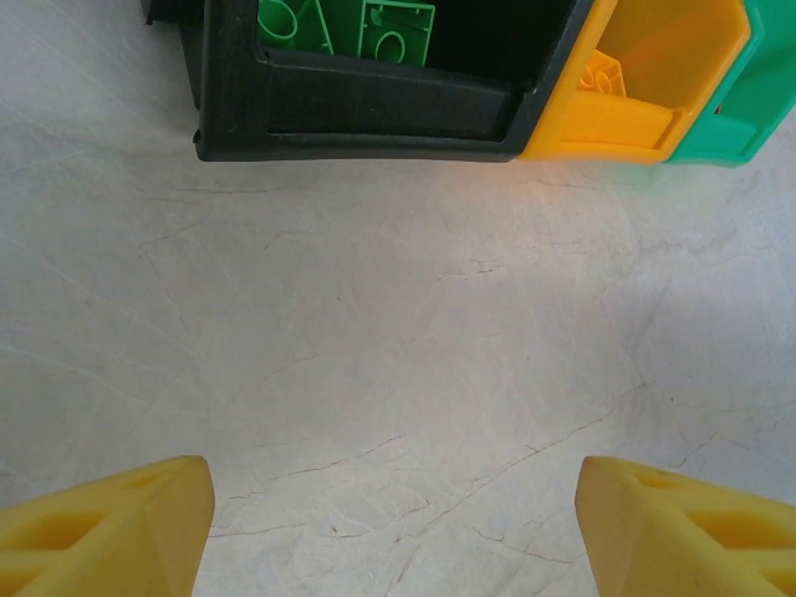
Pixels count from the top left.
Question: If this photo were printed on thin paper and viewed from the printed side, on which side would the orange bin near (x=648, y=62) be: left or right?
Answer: right

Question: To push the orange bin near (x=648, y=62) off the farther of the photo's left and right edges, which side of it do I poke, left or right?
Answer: right

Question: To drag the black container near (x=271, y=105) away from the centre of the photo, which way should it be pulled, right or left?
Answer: left

